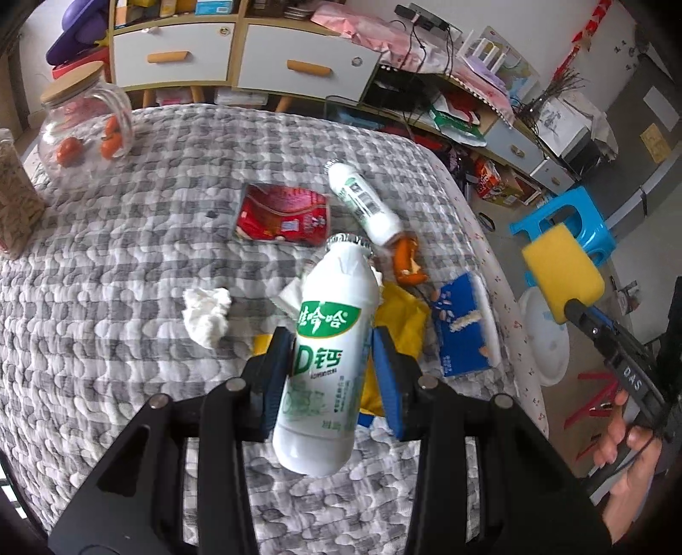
> If you measured straight from the crushed red can at (281, 211) to the crumpled tissue at (207, 314) with a ruler, what would you get?
A: 2.2 in
B: 4.3 in
B: 4.3 in
> Is the crumpled tissue at (207, 314) in front of the crushed red can at (281, 211), as seen from the camera?
A: No
B: Yes
B: Yes
> For this photo, is the yellow wrapper at (401, 316) or the white drink bottle at (328, 342) closer to the camera?
A: the yellow wrapper
B: the white drink bottle
B: the white drink bottle
> Say the depth of the spot at (233, 395).
A: 5.3 in
B: 2.7 in
B: 2.7 in
> Estimate the camera's range to the blue packet at (463, 329).
A: 91.1 in
B: 41.8 in
C: 8.8 in
D: 19.2 in
C: 8.8 in
